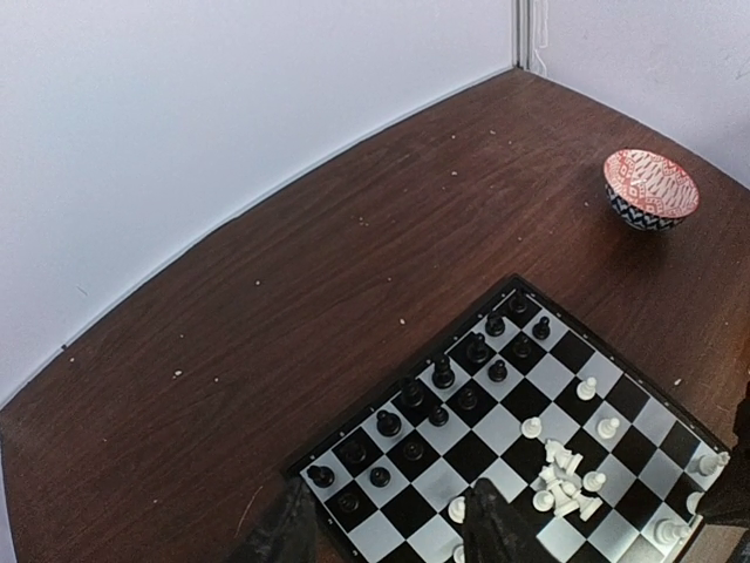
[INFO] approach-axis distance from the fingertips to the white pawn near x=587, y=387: 16.1 cm
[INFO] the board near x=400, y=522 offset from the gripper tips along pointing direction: 10.5 cm
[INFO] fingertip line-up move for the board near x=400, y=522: Right 0.9 cm, down 17.6 cm
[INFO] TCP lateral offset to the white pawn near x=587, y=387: Right 15.6 cm
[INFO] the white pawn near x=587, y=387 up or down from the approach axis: Down
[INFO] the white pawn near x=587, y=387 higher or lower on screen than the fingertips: Higher
